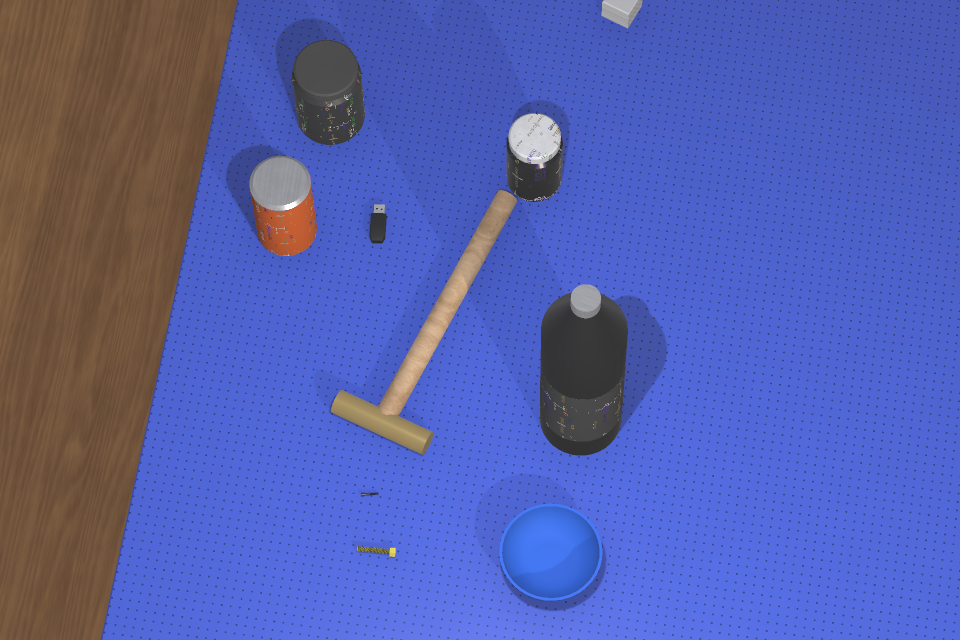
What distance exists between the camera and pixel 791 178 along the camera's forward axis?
364.4 centimetres

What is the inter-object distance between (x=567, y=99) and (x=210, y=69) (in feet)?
3.572

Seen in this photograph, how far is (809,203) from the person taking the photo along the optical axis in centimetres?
363.1

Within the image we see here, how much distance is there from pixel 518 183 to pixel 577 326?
37.2cm

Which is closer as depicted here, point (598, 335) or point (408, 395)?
point (598, 335)

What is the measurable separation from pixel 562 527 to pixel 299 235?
17.08 inches

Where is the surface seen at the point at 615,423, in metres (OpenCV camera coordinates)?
(0.144, 0.110, 3.478)

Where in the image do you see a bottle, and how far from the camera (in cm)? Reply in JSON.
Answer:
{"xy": [582, 371], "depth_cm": 330.3}

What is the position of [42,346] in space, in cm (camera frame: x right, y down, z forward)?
(-59.9, 3.6, 448.5)

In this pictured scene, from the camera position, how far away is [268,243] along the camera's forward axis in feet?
11.780

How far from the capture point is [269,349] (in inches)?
140.41

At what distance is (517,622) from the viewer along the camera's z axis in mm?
3436

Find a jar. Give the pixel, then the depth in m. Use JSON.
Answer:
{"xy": [328, 92], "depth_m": 3.562}

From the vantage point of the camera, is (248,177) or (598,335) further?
(248,177)

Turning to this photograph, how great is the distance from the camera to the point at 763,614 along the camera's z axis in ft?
11.274

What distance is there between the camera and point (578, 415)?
3.409m

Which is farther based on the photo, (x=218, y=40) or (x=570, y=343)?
(x=218, y=40)

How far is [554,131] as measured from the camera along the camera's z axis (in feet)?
11.650

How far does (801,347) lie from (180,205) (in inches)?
50.49
